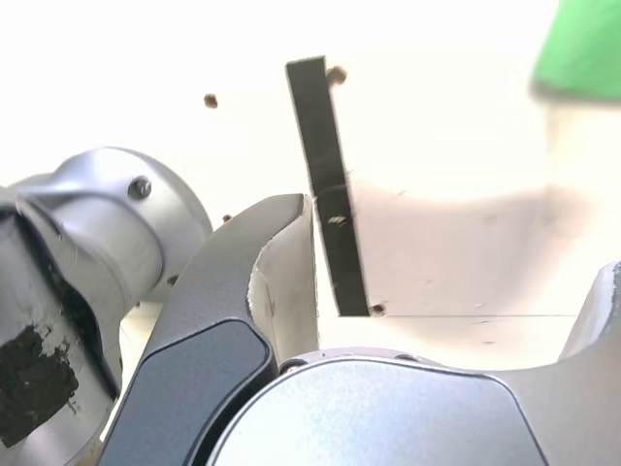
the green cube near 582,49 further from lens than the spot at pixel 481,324 No.
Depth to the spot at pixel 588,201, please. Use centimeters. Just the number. 17.4
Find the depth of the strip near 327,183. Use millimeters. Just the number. 196
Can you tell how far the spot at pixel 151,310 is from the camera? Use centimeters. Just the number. 27.3
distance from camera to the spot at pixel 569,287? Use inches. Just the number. 7.8
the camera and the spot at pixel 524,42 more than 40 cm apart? No.
